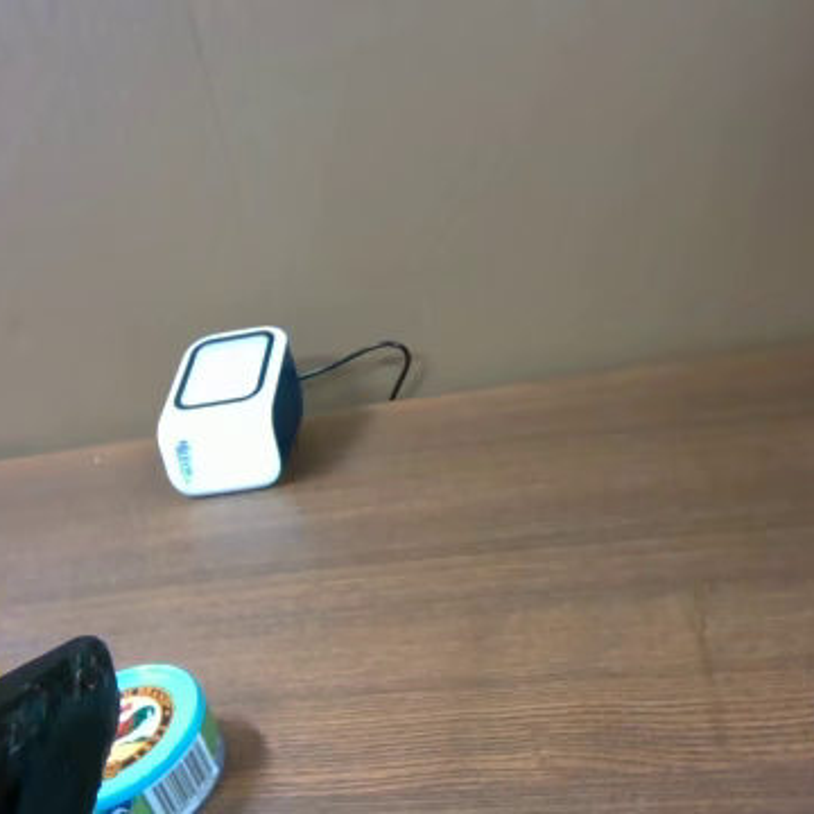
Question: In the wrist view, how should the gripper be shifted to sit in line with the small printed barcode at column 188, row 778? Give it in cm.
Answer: left by 11.4 cm, then down by 18.8 cm

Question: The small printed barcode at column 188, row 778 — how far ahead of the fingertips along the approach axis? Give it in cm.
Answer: 13.2 cm

